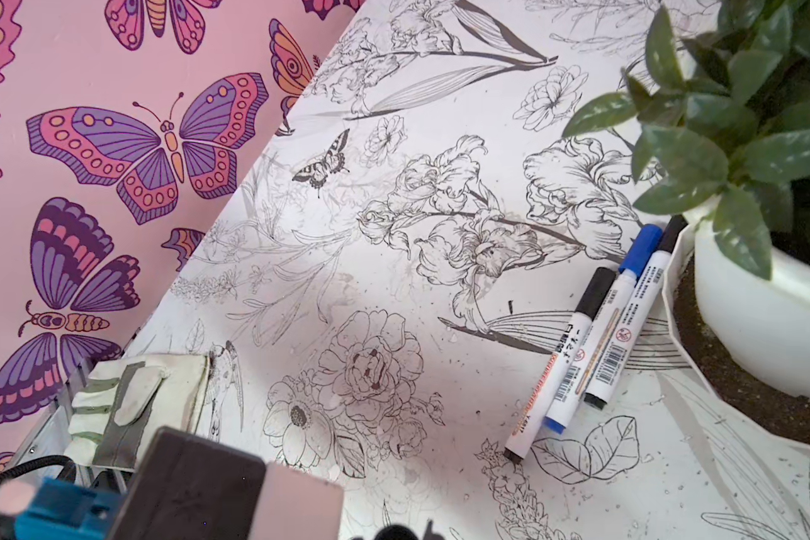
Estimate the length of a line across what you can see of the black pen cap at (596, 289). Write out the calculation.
Actual size ≈ 3.4 cm
Edges: (584, 314), (608, 268)
Apparent size = √((608 − 584)² + (314 − 268)²) = 52 px
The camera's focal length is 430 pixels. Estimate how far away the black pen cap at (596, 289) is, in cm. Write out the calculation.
Depth = focal length × actual size ÷ apparent size = 430 × 3.4 ÷ 52 = 28.1 cm
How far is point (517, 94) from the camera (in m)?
0.395
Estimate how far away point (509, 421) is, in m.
0.295
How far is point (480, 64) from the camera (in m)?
0.433
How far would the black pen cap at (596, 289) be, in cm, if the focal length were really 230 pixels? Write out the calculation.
Depth = focal length × actual size ÷ apparent size = 230 × 3.4 ÷ 52 = 15.0 cm
